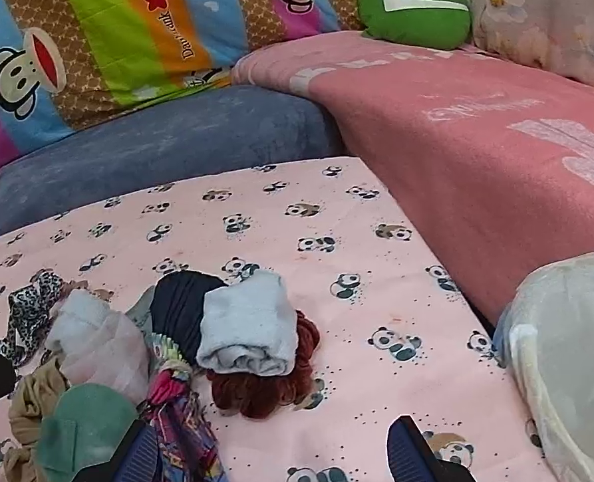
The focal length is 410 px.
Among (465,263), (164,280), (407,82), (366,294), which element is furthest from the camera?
(407,82)

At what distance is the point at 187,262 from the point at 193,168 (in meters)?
0.386

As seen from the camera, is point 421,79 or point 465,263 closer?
point 465,263

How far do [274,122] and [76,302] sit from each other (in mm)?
601

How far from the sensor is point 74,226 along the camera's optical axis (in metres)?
0.491

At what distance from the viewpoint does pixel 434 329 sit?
0.284 metres

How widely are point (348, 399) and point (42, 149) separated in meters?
0.968

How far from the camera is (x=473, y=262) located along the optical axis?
0.538 m

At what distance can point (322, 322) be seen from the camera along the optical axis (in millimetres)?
300

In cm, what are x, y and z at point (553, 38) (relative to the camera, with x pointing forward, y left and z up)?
(87.4, -69.6, 59.7)

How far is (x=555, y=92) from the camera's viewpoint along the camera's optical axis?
702 mm

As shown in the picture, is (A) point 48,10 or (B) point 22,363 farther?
(A) point 48,10

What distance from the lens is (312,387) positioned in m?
0.253

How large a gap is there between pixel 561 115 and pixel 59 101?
1055mm

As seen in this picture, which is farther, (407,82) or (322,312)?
(407,82)

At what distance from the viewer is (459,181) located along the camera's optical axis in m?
0.526

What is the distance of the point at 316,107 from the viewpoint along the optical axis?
83.0 cm

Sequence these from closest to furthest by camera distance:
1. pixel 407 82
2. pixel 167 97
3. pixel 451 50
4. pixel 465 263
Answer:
pixel 465 263 < pixel 407 82 < pixel 167 97 < pixel 451 50

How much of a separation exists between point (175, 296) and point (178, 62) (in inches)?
35.37

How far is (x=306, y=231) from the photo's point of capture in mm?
405

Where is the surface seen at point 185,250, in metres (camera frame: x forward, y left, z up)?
(0.399, 0.109, -0.008)

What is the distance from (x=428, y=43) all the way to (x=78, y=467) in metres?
1.302

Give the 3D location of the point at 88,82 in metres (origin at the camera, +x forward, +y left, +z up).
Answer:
(0.874, 0.494, 0.416)
